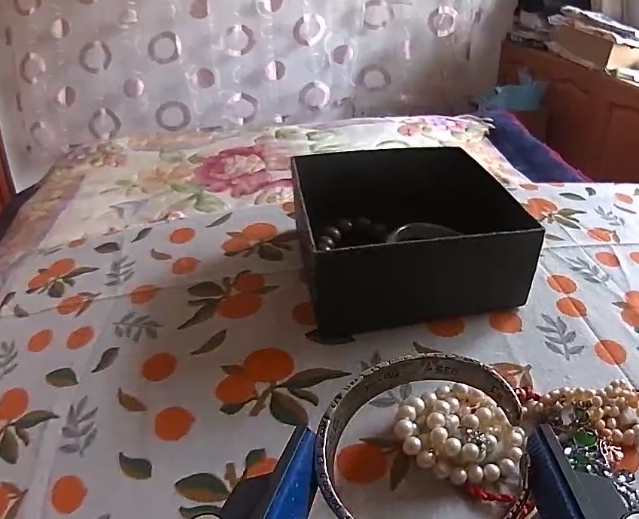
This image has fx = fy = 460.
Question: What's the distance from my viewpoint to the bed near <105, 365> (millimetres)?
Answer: Approximately 245 mm.

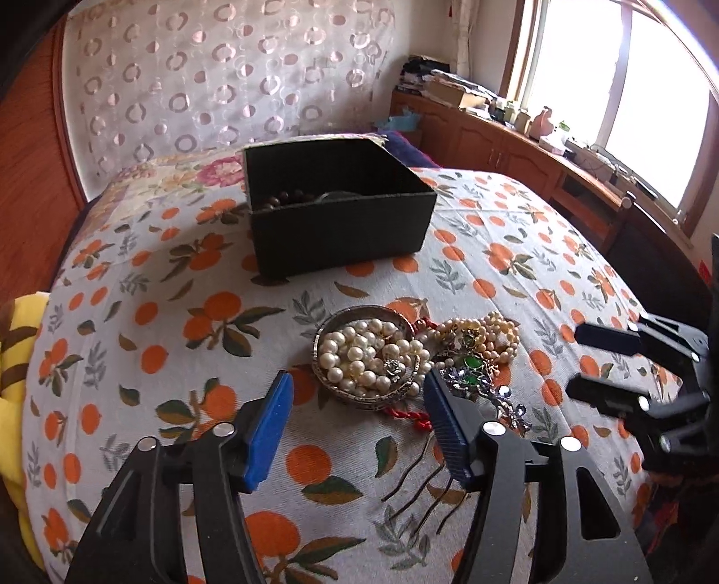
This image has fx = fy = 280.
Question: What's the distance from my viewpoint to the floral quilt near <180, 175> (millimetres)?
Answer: Approximately 848 mm.

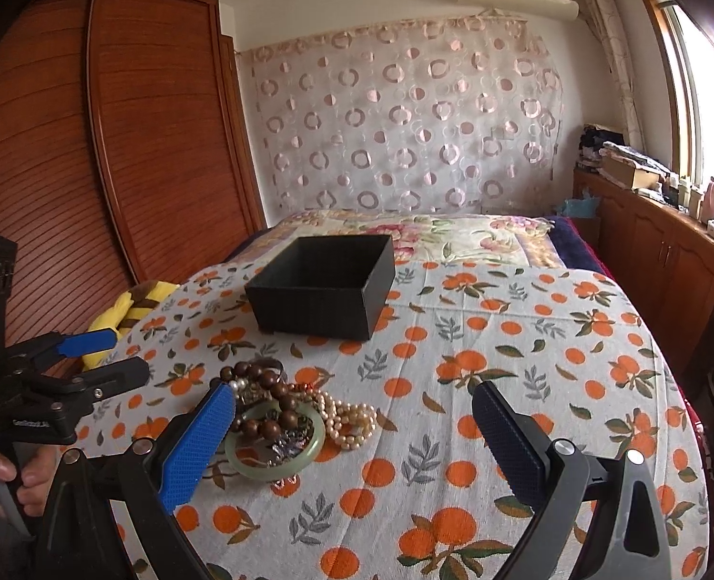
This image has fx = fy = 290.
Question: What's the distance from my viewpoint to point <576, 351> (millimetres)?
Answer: Approximately 210 mm.

